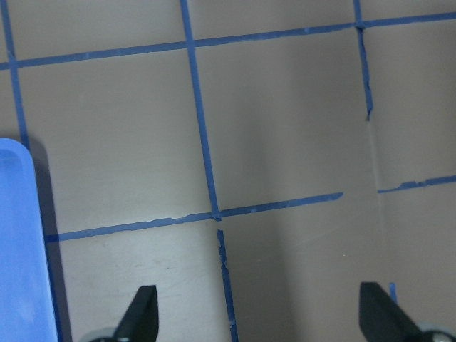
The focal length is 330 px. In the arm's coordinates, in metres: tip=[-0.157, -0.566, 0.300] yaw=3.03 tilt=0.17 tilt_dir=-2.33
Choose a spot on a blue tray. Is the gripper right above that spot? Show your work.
Blue tray: at (27, 320)
Where the gripper would land: (218, 218)
Offset right in the picture ≈ -0.264 m
Offset up in the picture ≈ -0.131 m
Picture right, in the arm's axes = (cos(yaw), sin(yaw)) = (cos(3.03), sin(3.03)) = (-0.994, 0.111)
Picture up, in the arm's axes = (-sin(yaw), cos(yaw)) = (-0.111, -0.994)
Move = offset right * picture right + offset up * picture up = -0.264 * (-0.994, 0.111) + (-0.131) * (-0.111, -0.994) = (0.277, 0.101) m
New position = tip + move = (-0.157, -0.566) + (0.277, 0.101) = (0.120, -0.465) m
Distance to move = sqrt(0.277^2 + 0.101^2) = 0.295 m
Lined up (within 0.02 m)? 0.295 >= 0.02, so no
